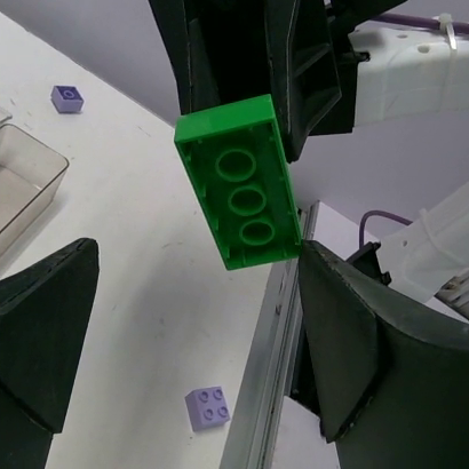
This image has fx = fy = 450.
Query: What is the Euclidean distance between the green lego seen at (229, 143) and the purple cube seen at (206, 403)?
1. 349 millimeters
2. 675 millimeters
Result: 1
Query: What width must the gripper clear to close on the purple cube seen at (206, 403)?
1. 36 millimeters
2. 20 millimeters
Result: 1
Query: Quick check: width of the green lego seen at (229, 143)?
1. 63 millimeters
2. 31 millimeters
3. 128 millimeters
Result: 2
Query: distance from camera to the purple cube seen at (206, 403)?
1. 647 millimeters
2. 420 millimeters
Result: 2
